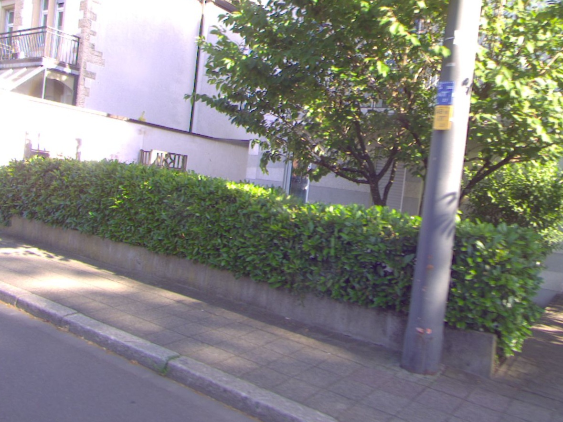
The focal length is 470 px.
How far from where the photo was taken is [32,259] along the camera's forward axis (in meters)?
7.26

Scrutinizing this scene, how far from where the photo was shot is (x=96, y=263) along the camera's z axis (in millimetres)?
7243

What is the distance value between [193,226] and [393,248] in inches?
105

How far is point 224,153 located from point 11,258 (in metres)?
10.4

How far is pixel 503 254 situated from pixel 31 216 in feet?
25.5

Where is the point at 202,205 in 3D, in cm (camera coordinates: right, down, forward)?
(-94, -6, 589)

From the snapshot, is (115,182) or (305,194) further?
(305,194)

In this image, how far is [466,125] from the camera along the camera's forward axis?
3827mm

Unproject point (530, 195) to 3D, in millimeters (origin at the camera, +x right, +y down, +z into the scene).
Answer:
(3338, -195, 5951)

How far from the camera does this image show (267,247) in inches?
208

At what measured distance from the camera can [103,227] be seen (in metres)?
7.12

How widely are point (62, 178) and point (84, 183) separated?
0.64 m

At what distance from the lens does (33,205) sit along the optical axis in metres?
8.53

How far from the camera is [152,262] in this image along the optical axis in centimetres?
661

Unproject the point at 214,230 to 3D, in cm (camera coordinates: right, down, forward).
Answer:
(-78, 22, 575)

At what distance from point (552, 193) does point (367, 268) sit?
128 inches

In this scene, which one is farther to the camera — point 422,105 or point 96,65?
point 96,65

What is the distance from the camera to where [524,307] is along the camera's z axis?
3.84m

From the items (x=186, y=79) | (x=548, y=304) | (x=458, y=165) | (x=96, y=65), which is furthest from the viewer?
(x=186, y=79)

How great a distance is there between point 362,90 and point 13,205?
6.85 m

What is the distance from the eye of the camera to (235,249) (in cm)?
555

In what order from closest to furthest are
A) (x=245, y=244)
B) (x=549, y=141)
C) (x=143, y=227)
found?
(x=549, y=141) → (x=245, y=244) → (x=143, y=227)
